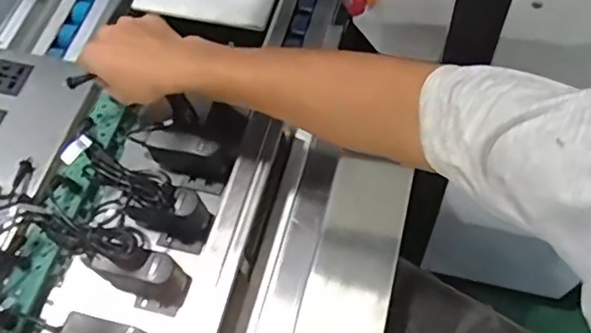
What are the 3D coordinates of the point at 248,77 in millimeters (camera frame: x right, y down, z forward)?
(-36, -69, 452)

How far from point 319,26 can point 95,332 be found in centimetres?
40.4

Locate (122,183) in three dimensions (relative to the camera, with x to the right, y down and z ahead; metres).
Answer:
(-0.146, 0.014, 0.506)

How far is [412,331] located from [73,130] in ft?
1.320

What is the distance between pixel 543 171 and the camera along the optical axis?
320 mm

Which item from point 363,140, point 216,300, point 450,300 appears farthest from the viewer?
point 450,300

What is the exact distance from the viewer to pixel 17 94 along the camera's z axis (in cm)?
62.5

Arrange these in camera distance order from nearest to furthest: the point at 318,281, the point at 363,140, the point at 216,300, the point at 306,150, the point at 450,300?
the point at 363,140 → the point at 216,300 → the point at 306,150 → the point at 450,300 → the point at 318,281

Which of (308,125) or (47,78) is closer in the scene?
(308,125)

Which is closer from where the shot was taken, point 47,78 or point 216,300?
point 216,300

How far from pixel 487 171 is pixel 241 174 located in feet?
0.831

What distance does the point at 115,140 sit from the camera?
1.965 feet

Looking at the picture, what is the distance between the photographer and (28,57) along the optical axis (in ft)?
2.118

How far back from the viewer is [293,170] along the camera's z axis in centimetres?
57.5

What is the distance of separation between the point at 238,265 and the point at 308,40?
0.966 feet

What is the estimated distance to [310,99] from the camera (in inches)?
17.27

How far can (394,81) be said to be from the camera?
0.411m

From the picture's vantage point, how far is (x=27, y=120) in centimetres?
60.8

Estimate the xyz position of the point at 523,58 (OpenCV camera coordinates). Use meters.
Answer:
(0.191, -0.090, 0.476)

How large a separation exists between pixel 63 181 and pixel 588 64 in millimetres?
472

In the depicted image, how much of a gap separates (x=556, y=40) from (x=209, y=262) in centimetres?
34.9

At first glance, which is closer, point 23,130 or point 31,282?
point 31,282

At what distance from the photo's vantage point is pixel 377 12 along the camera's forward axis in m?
0.522
